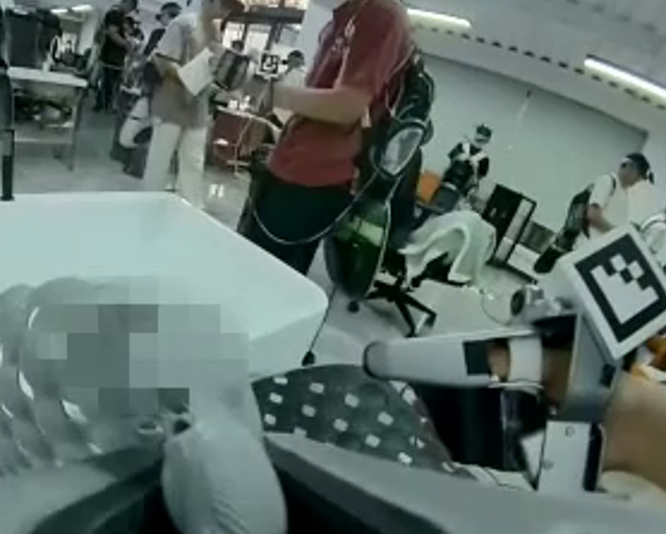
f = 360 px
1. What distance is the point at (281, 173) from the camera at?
Around 3.3 ft.
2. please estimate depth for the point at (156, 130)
Around 6.1 ft.
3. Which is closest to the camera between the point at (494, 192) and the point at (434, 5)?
The point at (434, 5).
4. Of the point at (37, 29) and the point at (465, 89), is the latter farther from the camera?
Yes.
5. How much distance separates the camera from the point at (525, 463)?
Around 0.7 ft.
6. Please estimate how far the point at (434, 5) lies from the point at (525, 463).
Around 14.6 ft.
